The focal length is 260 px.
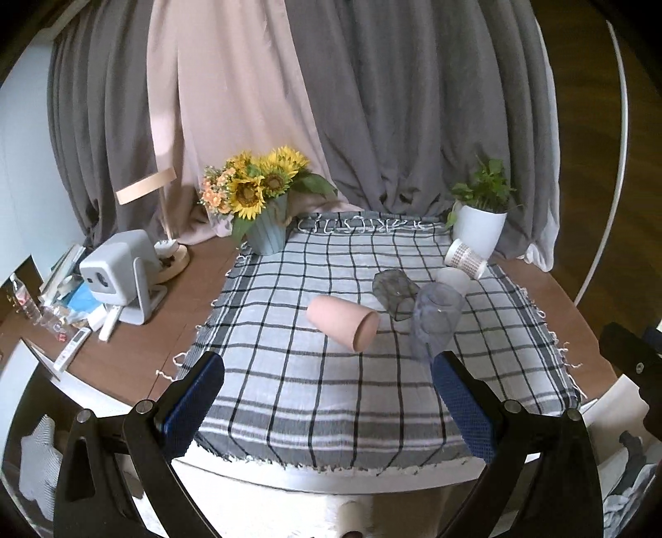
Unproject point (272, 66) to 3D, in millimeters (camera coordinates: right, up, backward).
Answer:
(-143, 545, -465)

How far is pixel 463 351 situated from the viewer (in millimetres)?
381

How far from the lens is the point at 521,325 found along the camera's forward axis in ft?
1.328

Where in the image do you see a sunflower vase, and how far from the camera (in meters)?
[265, 232], 0.622 meters

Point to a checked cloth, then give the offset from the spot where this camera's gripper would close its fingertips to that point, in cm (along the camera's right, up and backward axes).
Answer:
[289, 389], offset (-5.8, -12.7, -22.2)

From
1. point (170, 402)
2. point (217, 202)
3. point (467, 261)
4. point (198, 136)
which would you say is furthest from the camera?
point (198, 136)

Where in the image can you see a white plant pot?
(479,227)

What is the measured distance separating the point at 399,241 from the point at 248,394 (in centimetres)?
54.8

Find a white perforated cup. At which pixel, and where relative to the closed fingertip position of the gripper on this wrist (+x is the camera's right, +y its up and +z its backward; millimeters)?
[465,258], offset (316, 87, -395)

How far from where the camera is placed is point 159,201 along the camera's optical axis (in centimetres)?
65.6

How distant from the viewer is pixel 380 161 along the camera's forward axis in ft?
2.077

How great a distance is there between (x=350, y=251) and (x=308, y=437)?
18.63 inches

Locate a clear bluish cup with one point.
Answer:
[437,322]

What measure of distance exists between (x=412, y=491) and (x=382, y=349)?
0.420 m

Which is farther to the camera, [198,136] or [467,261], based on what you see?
[198,136]

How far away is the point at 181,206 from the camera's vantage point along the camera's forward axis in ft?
2.421

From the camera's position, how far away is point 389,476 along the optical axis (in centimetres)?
40.7

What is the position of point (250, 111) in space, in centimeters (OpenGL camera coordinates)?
(-21.1, 46.3, -56.0)

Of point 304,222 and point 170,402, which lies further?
point 304,222

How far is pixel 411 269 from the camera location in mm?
580

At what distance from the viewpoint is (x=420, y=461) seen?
319mm

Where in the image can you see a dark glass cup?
[394, 293]

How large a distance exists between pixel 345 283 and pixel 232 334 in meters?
0.260
